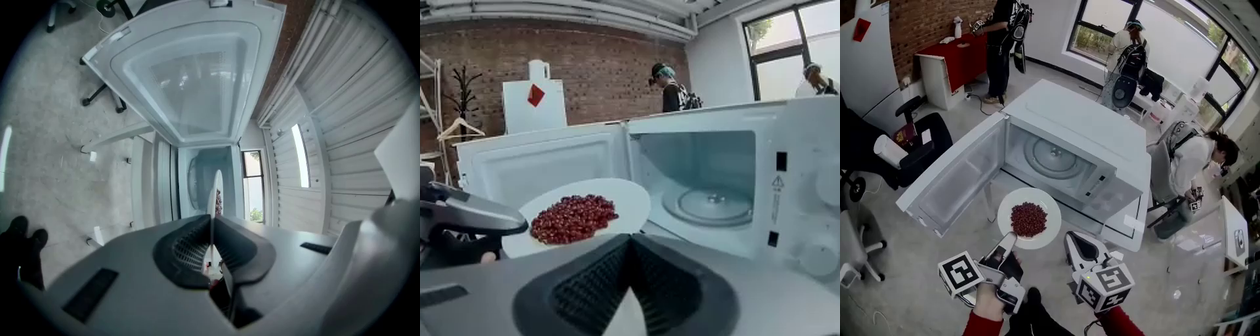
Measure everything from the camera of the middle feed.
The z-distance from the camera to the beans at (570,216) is 18 cm.
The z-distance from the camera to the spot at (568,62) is 201 cm.
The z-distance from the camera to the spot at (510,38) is 159 cm.
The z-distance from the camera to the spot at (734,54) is 233 cm.
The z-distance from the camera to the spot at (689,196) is 43 cm.
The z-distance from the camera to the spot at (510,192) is 32 cm.
